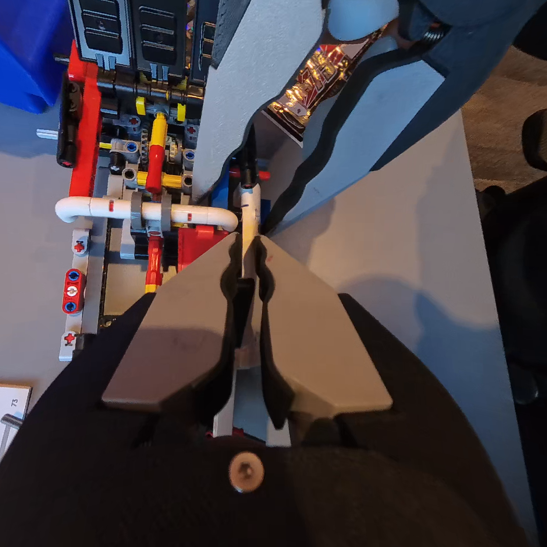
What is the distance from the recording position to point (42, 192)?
16.3 cm

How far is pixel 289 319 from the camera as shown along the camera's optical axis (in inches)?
3.42

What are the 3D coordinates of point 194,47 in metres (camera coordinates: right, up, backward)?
(-0.038, 0.106, -0.132)

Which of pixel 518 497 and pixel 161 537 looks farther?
pixel 518 497

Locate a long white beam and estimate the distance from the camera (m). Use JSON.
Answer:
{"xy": [250, 206], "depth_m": 0.153}

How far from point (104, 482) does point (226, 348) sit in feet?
0.119

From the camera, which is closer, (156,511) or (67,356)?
(156,511)

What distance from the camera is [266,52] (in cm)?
10.2

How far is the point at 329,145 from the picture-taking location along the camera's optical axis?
0.130m

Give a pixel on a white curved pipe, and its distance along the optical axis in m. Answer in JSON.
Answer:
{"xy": [110, 209], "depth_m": 0.119}

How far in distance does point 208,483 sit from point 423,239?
248 millimetres

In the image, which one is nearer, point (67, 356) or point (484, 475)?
point (484, 475)

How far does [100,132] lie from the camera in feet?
0.498

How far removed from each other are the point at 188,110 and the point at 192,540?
170 millimetres

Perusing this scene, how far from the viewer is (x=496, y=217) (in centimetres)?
30.9

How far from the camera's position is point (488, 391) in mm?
246

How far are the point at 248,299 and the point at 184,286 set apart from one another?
0.045 m

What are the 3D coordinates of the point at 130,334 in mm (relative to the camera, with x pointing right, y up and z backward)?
(-40, -16, -78)

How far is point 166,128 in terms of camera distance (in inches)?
5.93
